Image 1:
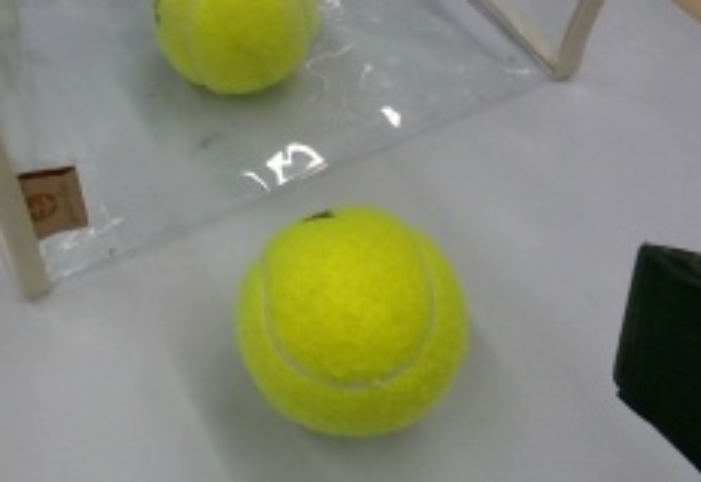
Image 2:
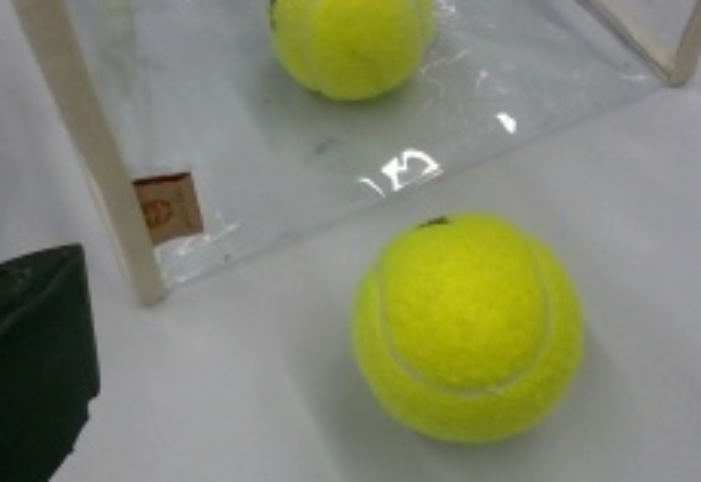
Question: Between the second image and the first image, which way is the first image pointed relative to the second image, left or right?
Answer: Right.

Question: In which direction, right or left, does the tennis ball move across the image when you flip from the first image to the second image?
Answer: Right.

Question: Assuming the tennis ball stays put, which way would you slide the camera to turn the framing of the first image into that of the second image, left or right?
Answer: Left.

